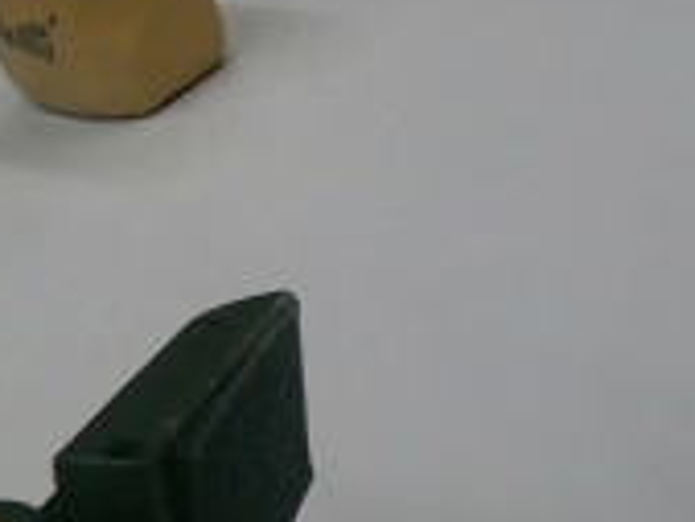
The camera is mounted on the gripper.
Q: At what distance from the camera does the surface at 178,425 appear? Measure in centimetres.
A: 7.8 centimetres
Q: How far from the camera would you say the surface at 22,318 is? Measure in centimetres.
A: 25.8 centimetres
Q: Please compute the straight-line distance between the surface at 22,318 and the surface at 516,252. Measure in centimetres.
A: 13.3 centimetres
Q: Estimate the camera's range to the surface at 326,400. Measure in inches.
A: 8.0 inches
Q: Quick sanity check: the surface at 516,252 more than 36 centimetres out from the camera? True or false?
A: false
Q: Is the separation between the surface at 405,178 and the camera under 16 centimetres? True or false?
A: false
